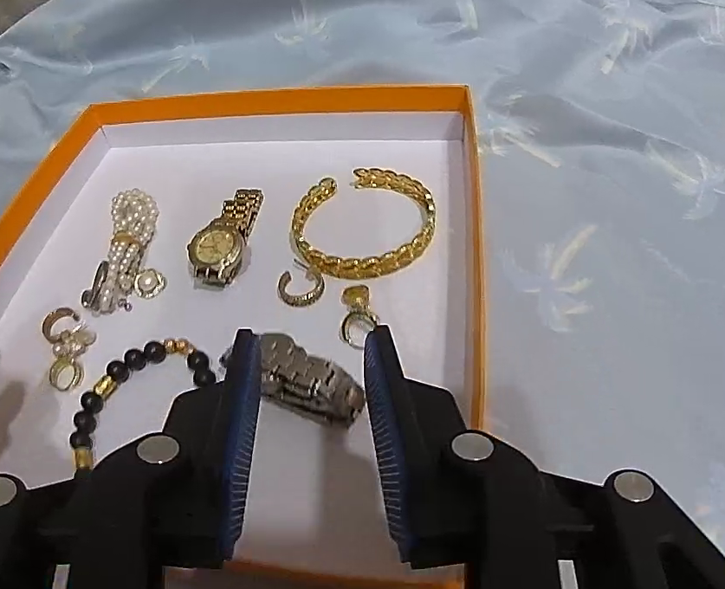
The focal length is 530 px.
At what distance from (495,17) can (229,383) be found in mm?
238

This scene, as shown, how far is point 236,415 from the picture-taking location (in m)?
0.092

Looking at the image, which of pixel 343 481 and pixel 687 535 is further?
pixel 343 481

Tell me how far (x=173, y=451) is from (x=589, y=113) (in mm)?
236

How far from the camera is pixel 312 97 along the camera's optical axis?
24.3 cm

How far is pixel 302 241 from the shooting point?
216mm

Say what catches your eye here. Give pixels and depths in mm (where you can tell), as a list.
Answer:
- gold chain bangle (365, 227)
- gold watch (222, 240): 208 mm
- silver watch (313, 383): 164 mm
- orange-rimmed white tray (274, 99): 246 mm
- black bead bracelet (132, 363)

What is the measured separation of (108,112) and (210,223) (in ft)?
0.373

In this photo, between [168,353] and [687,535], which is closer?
[687,535]

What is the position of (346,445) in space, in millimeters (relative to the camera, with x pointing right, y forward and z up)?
(-5, 166, -48)

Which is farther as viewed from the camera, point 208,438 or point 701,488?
point 701,488

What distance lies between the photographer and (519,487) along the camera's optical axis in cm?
7.5

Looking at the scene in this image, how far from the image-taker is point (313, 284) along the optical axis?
207 millimetres

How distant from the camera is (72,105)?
0.295 m

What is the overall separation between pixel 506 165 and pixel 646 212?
6.9 centimetres

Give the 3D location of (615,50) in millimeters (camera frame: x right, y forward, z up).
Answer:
(134, 234, 119)

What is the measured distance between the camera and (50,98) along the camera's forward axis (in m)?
0.298

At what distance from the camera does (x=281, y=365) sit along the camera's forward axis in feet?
0.553
